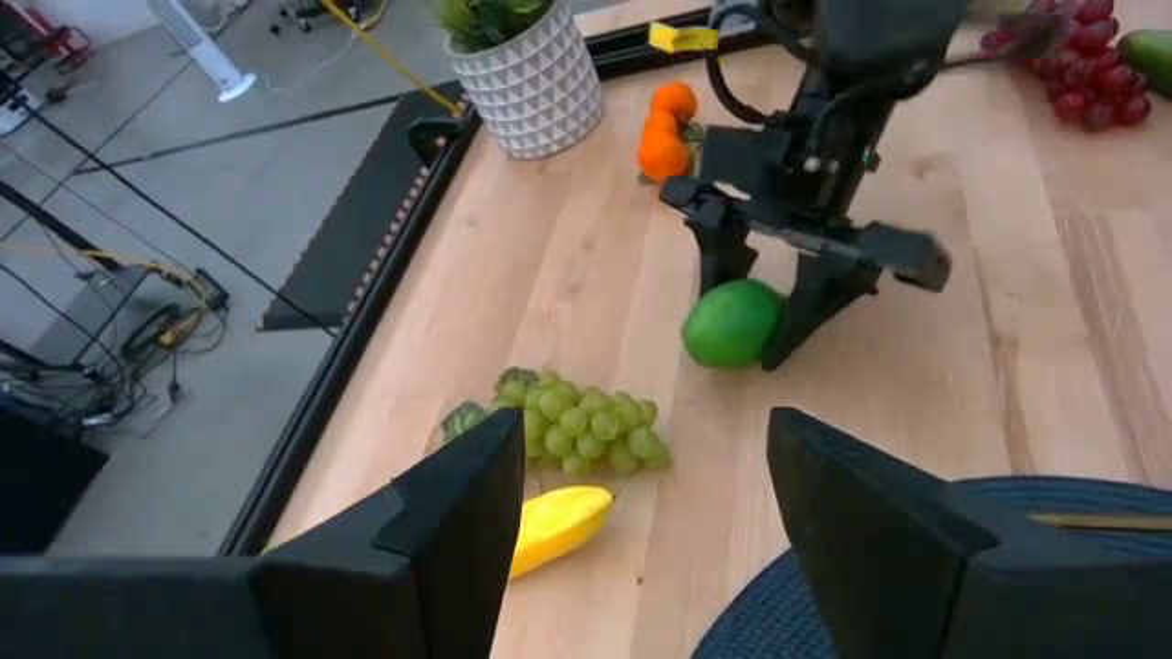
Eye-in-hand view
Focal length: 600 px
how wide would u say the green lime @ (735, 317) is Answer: ~48mm
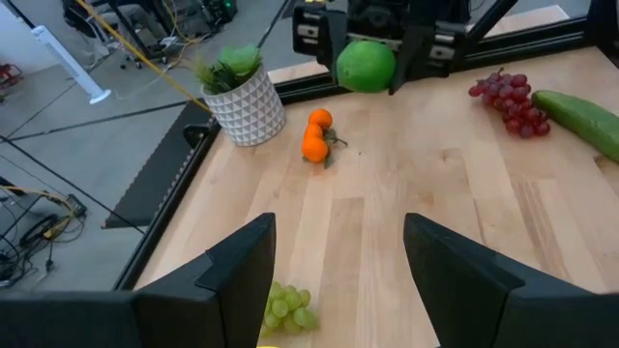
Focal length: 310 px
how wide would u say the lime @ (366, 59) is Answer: ~52mm
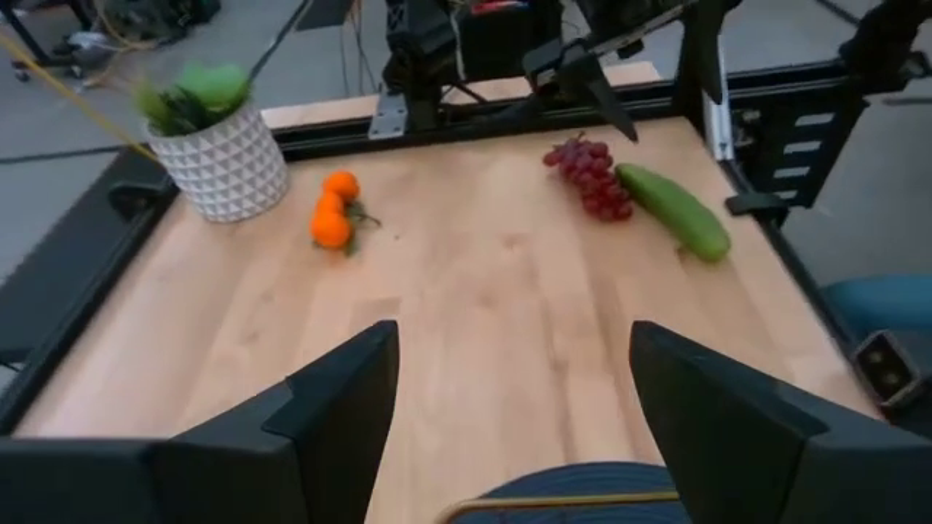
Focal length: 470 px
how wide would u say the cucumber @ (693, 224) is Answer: ~37mm
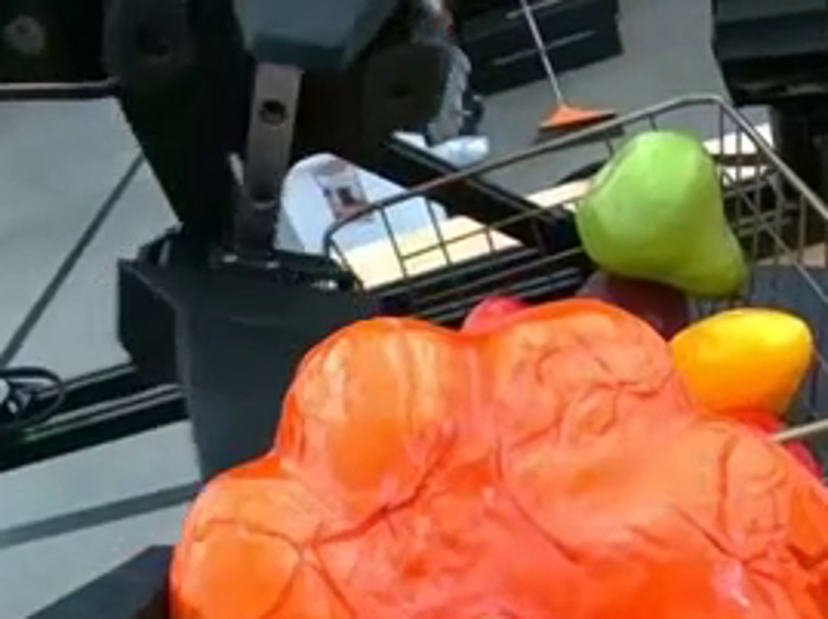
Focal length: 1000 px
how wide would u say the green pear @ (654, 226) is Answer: ~67mm
